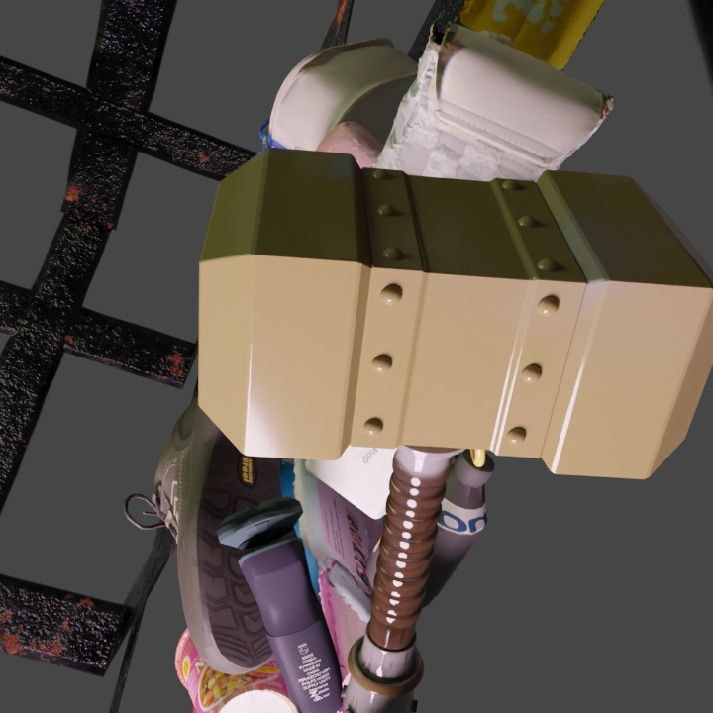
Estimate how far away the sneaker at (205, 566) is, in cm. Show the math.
Edges: (212, 422), (200, 656)
Actual size parallel to the image plane: about 18.1 cm
Size in the image = sqrt((212 - 200)^2 + (656 - 422)^2) = 234 px
Focal length: about 910 px
Depth = focal length * actual size / size in the image = 910 * 18.1 / 234 = 70.4 cm
